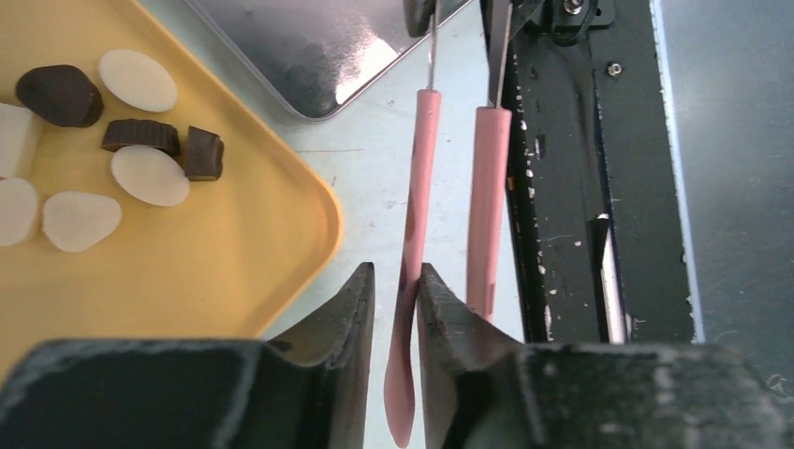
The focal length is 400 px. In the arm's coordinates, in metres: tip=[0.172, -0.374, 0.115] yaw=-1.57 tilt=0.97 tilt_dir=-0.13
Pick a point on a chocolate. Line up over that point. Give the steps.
Chocolate: at (56, 91)
Spot straight below the gripper: (363, 265)
Offset right in the image ≈ -0.160 m
Offset up in the image ≈ 0.090 m
Image right, in the arm's axes = (cos(yaw), sin(yaw)) = (cos(-1.57), sin(-1.57)) = (0.001, -1.000)
Image up, in the arm's axes = (-sin(yaw), cos(yaw)) = (1.000, 0.001)
Move = offset right × image right + offset up × image up = -0.160 × (0.001, -1.000) + 0.090 × (1.000, 0.001) = (0.090, 0.160) m
New position = tip + move = (0.172, -0.374) + (0.090, 0.160) = (0.262, -0.214) m
Distance to move = √(0.090² + 0.160²) = 0.184 m
Lined up to begin with (within 0.02 m)? 0.184 ≥ 0.02, so no
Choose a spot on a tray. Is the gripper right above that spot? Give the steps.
Tray: at (202, 266)
Spot straight below the gripper: (363, 265)
Offset right in the image ≈ -0.093 m
Offset up in the image ≈ 0.000 m
Image right, in the arm's axes = (cos(yaw), sin(yaw)) = (cos(-1.57), sin(-1.57)) = (0.001, -1.000)
Image up, in the arm's axes = (-sin(yaw), cos(yaw)) = (1.000, 0.001)
Move = offset right × image right + offset up × image up = -0.093 × (0.001, -1.000) + 0.000 × (1.000, 0.001) = (0.000, 0.093) m
New position = tip + move = (0.172, -0.374) + (0.000, 0.093) = (0.172, -0.281) m
Distance to move = √(0.000² + 0.093²) = 0.093 m
Lined up (within 0.02 m)? 0.093 ≥ 0.02, so no
